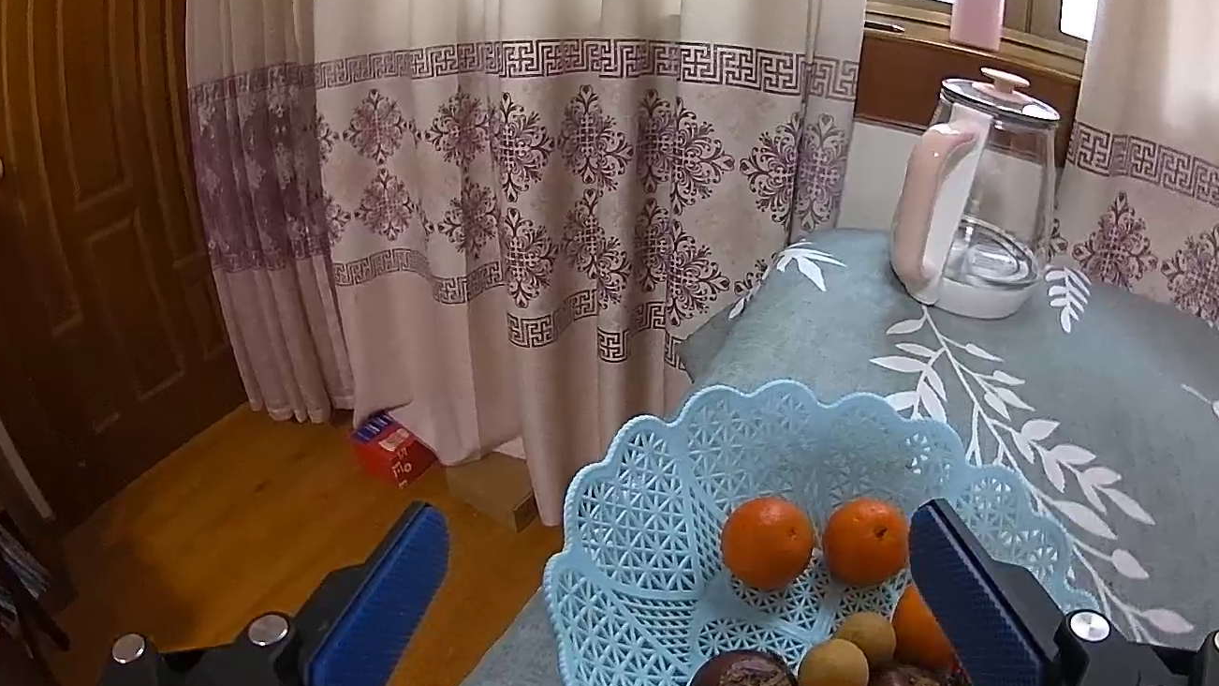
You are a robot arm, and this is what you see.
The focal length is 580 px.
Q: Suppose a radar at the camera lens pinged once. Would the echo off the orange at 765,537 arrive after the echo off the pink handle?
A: No.
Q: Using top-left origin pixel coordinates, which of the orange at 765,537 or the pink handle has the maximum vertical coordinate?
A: The orange.
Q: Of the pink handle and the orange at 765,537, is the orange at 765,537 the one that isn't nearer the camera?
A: No.
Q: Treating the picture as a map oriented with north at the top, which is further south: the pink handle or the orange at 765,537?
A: The orange.
